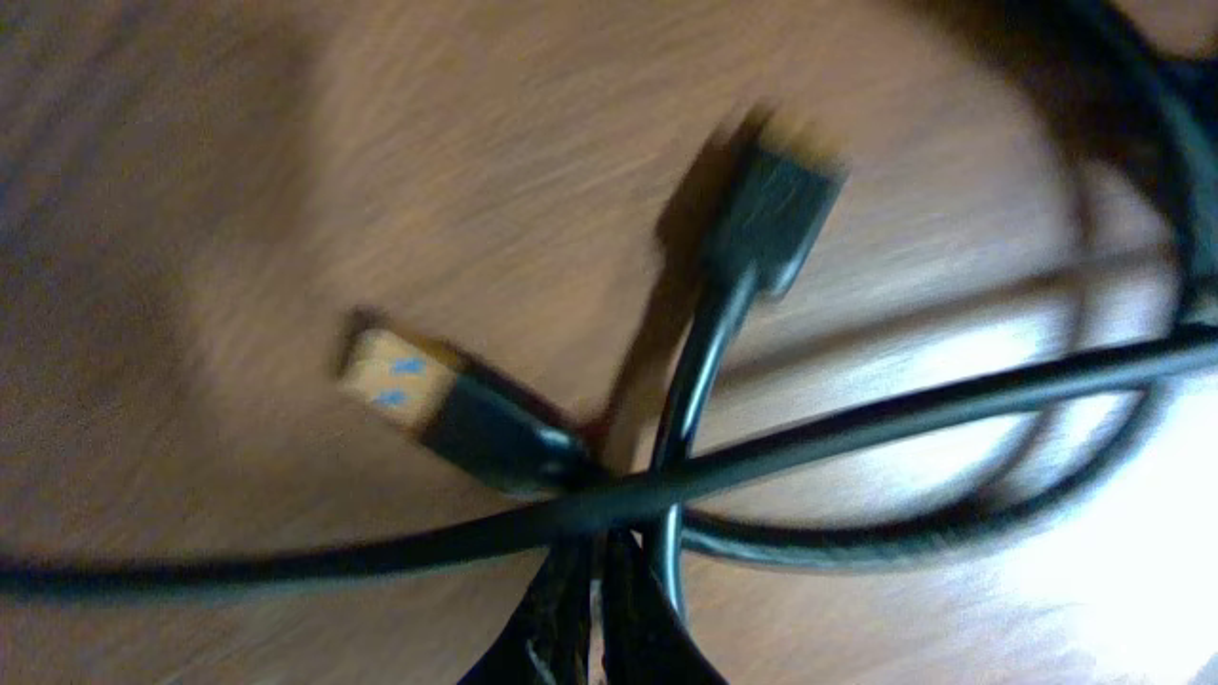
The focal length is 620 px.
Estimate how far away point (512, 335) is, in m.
0.098
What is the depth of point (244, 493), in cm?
9.9
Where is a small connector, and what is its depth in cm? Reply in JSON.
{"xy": [438, 392], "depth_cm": 9.6}
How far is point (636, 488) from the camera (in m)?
0.091
